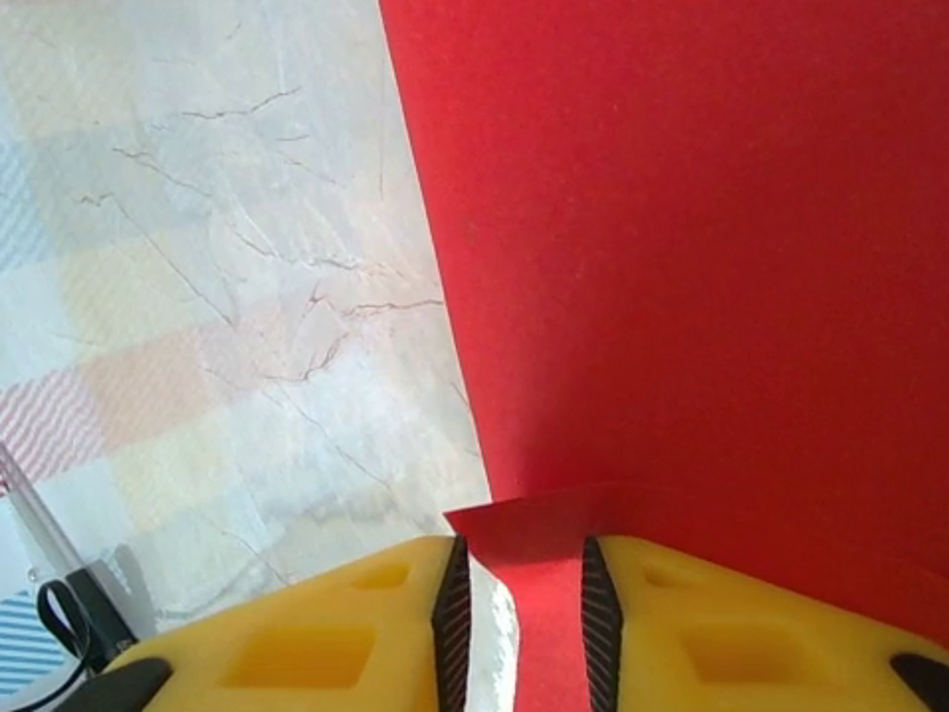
In the image, to point at the red sheet at x=781, y=84, up or down for the end effector? Answer: In image space, the end effector points at the red sheet at x=781, y=84 after moving up.
Side of the red sheet at x=781, y=84 with respect to the end effector: left or right? Answer: To reach the red sheet at x=781, y=84, the hand has to go right.
